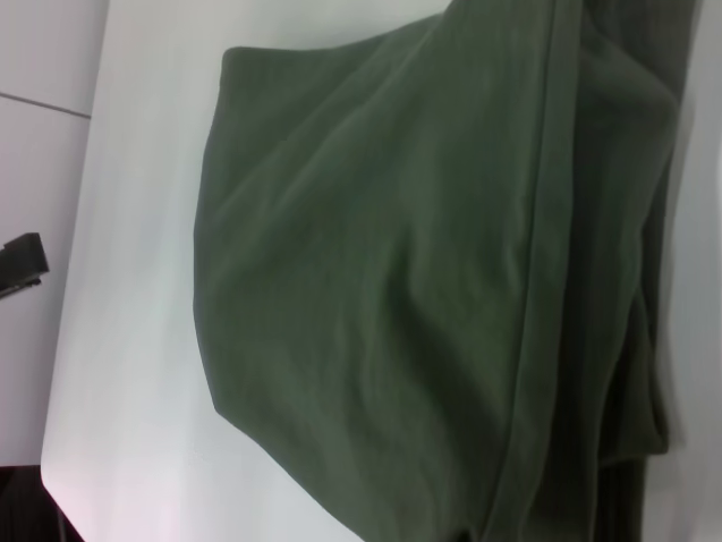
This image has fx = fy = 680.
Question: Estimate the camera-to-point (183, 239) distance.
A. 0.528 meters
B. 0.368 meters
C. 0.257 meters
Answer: A. 0.528 meters

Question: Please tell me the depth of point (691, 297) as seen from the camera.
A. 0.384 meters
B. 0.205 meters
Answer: B. 0.205 meters

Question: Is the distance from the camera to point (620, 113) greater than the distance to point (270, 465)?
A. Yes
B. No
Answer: B. No

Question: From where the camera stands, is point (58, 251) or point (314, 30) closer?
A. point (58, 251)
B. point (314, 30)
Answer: B. point (314, 30)

